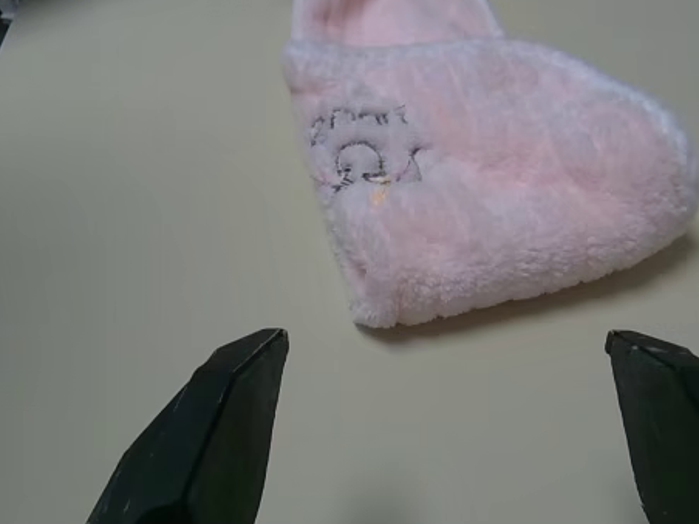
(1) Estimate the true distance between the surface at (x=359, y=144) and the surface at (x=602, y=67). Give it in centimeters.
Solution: I'd say 15.5 centimeters.
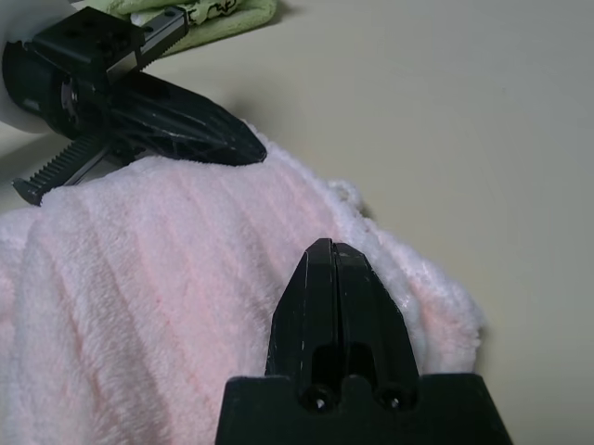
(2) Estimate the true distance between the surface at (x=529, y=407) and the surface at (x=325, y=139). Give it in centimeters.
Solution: I'd say 15.3 centimeters.
